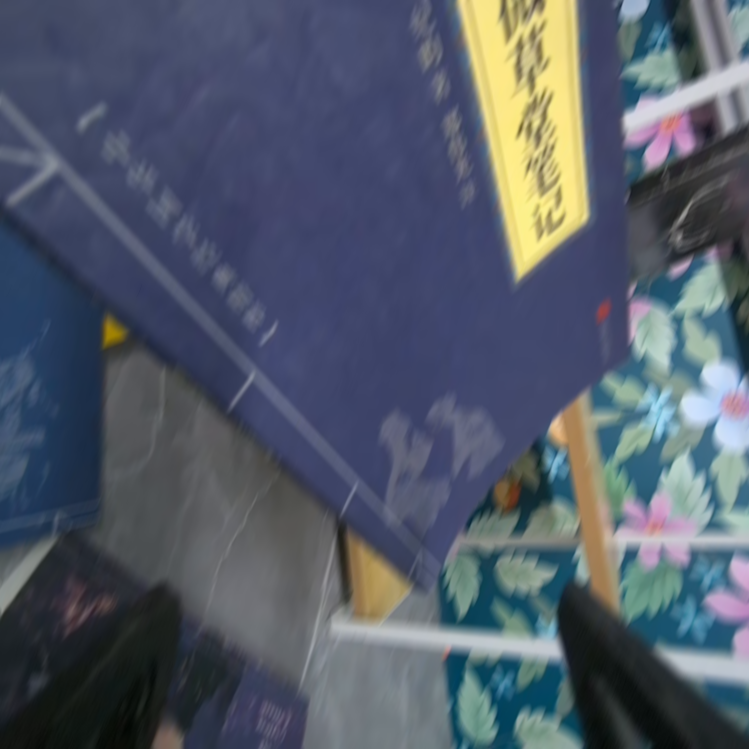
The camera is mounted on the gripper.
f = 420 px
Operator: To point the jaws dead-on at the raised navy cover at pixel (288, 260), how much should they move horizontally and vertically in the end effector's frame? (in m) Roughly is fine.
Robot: Left: 0.02 meters; up: 0.06 meters.
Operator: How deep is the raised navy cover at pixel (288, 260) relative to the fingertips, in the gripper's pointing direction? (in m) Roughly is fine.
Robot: About 0.04 meters.
